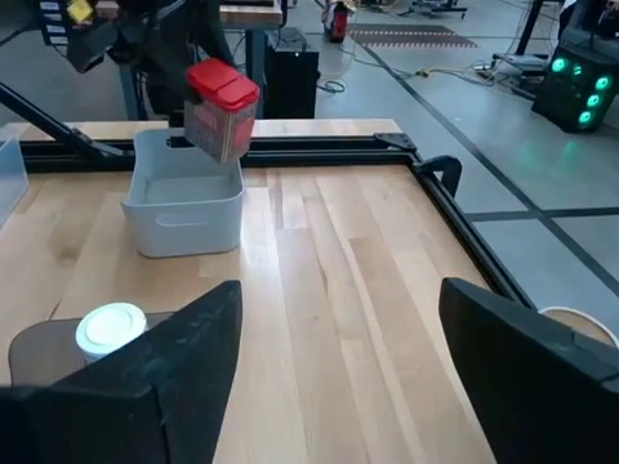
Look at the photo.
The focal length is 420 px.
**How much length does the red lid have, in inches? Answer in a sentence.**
I'd put the red lid at 2.6 inches.

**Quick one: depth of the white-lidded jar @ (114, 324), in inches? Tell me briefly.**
Around 11.1 inches.

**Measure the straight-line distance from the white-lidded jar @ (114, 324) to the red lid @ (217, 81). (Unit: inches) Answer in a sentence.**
I'd say 9.3 inches.

